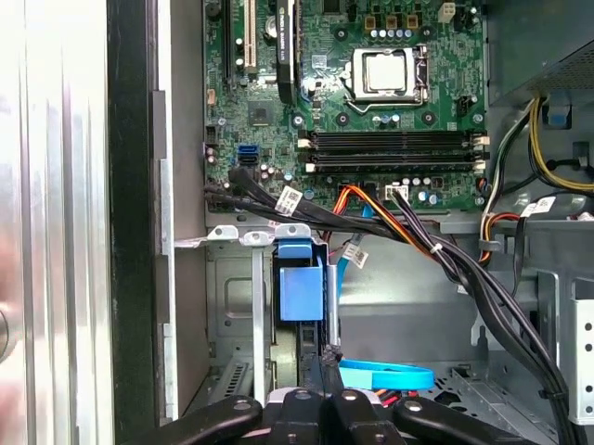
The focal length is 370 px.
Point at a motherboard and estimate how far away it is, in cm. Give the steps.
Position in the image: (330, 95)
Endpoints: (205, 105), (484, 105)
Size in the image = 484 - 205 = 279 px
Real size ≈ 24.4 cm
Distance = focal length · real size / size in the image = 370 · 24.4 / 279 = 32.4 cm
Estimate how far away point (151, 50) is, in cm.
16.7
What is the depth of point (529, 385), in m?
0.271
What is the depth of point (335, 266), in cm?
19.3
